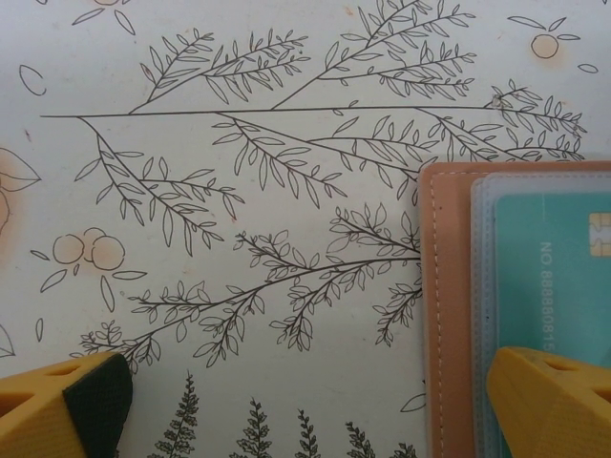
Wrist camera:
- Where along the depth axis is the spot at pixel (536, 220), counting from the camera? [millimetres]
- 97 mm
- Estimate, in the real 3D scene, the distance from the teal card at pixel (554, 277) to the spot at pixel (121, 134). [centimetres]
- 12.2 cm
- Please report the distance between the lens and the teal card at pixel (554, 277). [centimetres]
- 9.6 cm
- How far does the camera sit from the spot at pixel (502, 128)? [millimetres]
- 110 mm
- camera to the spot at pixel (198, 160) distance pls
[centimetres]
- 10.5 cm
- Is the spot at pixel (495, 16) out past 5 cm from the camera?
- yes
